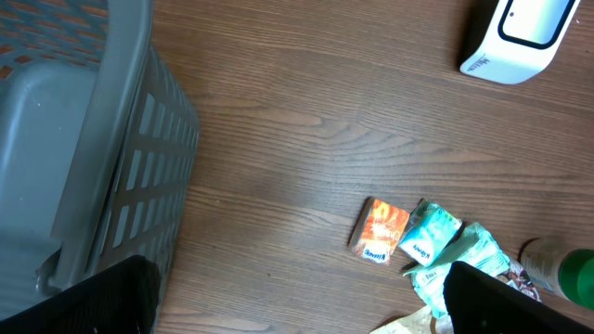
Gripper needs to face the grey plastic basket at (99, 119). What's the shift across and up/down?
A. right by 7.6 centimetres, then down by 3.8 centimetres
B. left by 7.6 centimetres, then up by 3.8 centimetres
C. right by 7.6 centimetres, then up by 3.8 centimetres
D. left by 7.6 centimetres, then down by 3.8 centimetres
B
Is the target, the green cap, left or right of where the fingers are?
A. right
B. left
A
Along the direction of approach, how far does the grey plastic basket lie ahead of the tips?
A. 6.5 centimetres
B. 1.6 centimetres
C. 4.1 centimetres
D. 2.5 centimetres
C
